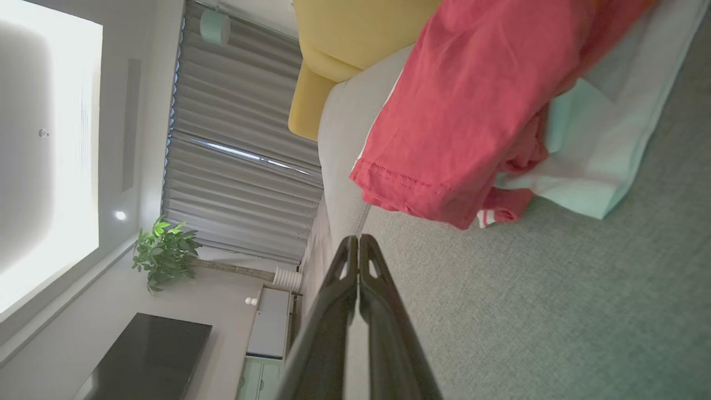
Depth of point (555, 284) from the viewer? It's about 13 centimeters away.
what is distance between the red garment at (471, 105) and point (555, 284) I'd say 9 centimeters.
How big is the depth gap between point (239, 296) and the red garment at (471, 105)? The gap is 318 centimeters.
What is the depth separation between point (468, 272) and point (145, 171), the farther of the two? 324 centimeters farther.
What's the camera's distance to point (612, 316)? I'd estimate 11 centimeters.
